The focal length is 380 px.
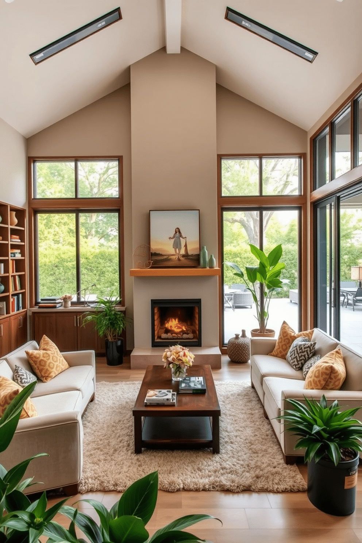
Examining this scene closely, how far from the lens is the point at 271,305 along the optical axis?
644 cm

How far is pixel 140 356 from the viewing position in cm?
556

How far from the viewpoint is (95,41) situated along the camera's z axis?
480cm

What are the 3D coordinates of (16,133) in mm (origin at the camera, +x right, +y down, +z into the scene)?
(-2520, -2117, 5836)

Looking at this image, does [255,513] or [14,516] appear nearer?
[14,516]

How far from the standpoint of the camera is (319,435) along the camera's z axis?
2428 millimetres

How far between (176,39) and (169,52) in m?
0.37

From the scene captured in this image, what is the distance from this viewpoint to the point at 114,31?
15.8ft

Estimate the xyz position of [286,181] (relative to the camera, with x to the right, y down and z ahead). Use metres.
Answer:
(1.75, -1.49, 6.30)

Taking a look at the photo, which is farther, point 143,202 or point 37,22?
point 143,202

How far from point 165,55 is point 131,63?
1.75ft

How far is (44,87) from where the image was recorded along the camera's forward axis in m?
5.12

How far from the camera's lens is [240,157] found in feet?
20.6

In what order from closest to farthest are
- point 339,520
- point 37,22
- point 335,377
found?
point 339,520 < point 335,377 < point 37,22

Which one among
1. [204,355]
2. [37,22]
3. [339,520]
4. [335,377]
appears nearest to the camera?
[339,520]

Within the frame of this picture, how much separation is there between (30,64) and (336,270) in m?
4.55

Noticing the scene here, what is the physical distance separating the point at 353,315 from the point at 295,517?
267cm

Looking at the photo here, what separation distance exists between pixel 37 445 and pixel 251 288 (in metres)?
4.27

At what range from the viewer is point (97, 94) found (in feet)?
19.9

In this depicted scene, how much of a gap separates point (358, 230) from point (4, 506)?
4.28 metres

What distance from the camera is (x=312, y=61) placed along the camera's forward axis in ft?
14.5

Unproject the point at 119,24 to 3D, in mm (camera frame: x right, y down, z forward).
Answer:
(-762, -3077, 4734)

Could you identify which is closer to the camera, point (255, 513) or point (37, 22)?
point (255, 513)
